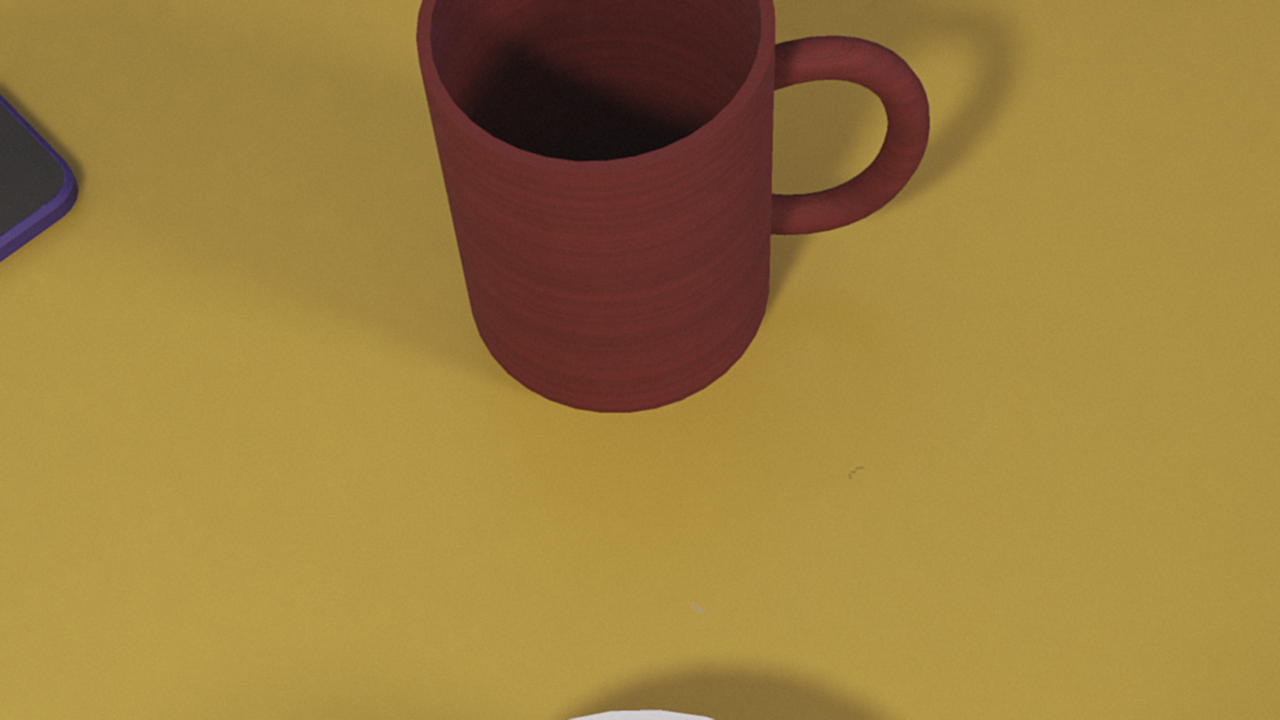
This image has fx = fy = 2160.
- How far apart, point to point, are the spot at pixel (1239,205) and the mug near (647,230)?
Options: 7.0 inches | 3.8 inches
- 7.0 inches
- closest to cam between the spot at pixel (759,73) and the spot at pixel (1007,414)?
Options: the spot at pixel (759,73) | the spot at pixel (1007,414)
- the spot at pixel (759,73)
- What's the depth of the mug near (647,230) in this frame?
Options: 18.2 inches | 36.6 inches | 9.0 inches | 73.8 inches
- 18.2 inches
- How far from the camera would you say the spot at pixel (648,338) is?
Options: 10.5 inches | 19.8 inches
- 19.8 inches
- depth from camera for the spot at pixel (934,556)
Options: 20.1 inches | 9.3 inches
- 20.1 inches
